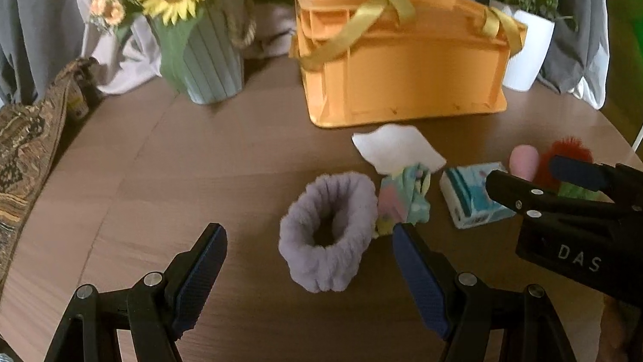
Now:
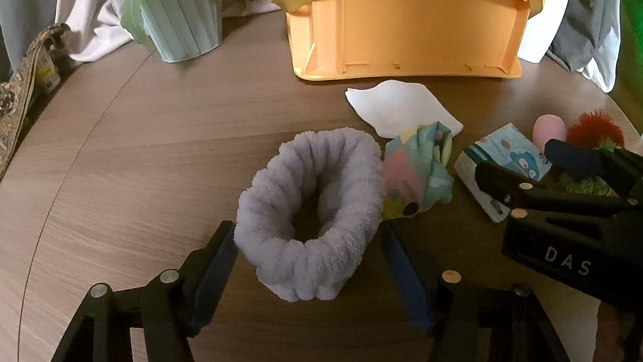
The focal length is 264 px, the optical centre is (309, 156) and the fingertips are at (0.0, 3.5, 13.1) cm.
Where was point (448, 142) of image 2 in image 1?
[427, 178]
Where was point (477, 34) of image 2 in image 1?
[463, 78]
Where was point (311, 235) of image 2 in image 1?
[328, 243]
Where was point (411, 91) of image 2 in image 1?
[405, 133]
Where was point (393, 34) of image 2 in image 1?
[391, 86]
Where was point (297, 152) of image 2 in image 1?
[318, 190]
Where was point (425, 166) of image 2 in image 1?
[408, 196]
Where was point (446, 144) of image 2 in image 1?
[426, 179]
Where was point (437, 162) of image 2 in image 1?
[417, 193]
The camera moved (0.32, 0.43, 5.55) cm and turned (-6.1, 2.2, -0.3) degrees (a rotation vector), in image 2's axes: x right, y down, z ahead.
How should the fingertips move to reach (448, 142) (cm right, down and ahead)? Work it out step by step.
In image 1: (427, 178)
Lens distortion: too large to triangulate
Depth ≈ 13.8 cm
Right of the camera ≈ 8.0 cm
Down from the camera ≈ -0.8 cm
From the fingertips = (right, down, depth) − fingertips = (8.0, -0.8, 13.8) − (0.0, 3.5, 13.1) = (8.0, -4.3, 0.7) cm
Is that point where the fingertips would close? no
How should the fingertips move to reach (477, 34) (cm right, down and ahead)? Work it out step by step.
In image 1: (463, 78)
Lens distortion: too large to triangulate
Depth ≈ 21.3 cm
Right of the camera ≈ 17.6 cm
Down from the camera ≈ -12.8 cm
From the fingertips = (right, down, depth) − fingertips = (17.6, -12.8, 21.3) − (0.0, 3.5, 13.1) = (17.6, -16.3, 8.2) cm
Is that point where the fingertips would close? no
